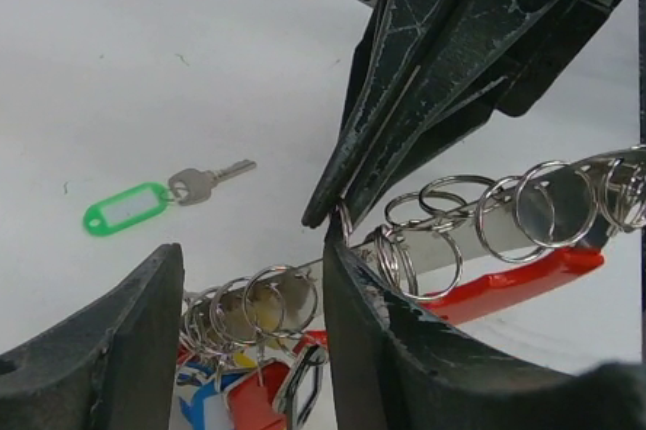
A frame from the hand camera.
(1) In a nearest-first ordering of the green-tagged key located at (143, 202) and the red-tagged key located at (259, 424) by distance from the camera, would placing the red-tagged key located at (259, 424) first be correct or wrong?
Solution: Correct
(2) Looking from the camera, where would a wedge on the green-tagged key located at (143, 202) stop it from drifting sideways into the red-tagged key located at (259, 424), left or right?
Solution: Right
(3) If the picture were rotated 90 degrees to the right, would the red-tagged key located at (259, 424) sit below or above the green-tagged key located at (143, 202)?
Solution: Below
